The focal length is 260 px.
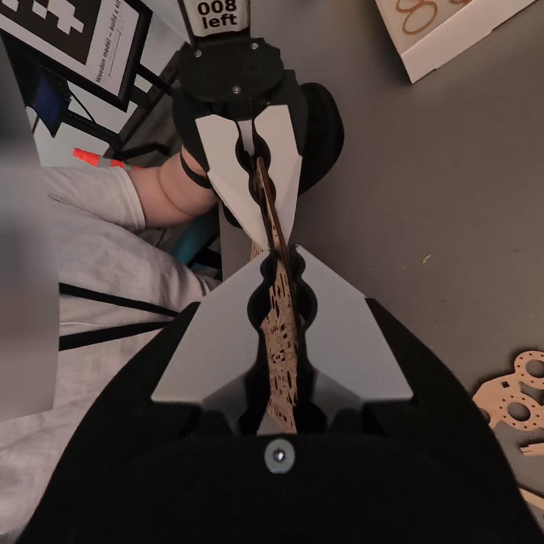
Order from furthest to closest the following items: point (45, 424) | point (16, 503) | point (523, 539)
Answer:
point (45, 424)
point (16, 503)
point (523, 539)

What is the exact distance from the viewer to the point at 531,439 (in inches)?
5.71

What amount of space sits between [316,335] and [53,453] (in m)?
0.304

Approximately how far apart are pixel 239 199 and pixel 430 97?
0.191 m

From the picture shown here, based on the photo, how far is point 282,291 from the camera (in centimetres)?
14.5

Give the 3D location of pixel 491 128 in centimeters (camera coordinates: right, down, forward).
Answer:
(15.8, -10.3, 18.2)

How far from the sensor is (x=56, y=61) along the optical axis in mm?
578

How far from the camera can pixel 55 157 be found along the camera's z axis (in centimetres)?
228.9

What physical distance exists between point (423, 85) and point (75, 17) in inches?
29.60

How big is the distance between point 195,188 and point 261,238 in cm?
27.1

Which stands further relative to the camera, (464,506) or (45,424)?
(45,424)

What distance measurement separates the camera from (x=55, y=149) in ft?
7.335

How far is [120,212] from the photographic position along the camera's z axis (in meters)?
0.419

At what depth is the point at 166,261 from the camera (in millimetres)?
437

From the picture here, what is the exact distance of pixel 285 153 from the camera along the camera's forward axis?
170 millimetres

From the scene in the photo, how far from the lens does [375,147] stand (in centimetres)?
24.2

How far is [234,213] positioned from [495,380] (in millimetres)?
192

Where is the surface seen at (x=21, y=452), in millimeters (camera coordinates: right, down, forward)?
(-217, 157, 240)

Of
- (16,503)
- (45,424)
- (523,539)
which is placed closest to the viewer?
(523,539)

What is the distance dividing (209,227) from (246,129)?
41.7 cm

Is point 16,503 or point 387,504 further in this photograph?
point 16,503

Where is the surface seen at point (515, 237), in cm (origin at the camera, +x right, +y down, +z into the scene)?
(15.8, -2.3, 16.4)

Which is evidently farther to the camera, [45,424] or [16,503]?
[45,424]
